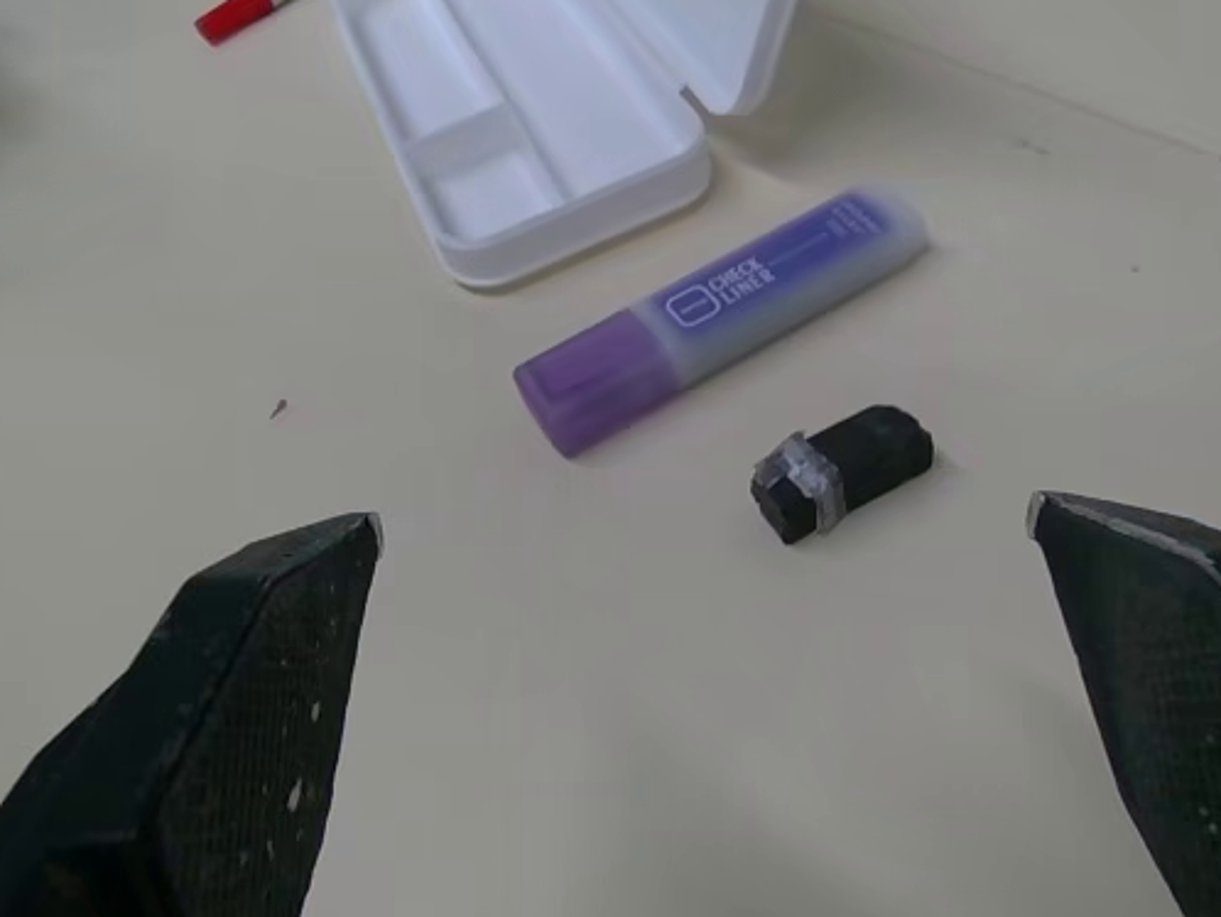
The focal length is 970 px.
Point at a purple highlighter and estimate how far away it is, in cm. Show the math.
Pixel: (621, 369)
Opposite edges: (534, 419), (912, 209)
Apparent span = √((912 - 534)² + (419 - 209)²) = 432 px
True span ≈ 11.3 cm
Distance = focal length · true span / apparent span = 970 · 11.3 / 432 = 25.4 cm
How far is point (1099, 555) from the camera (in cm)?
9.0
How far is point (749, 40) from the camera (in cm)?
26.2
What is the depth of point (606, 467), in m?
0.237
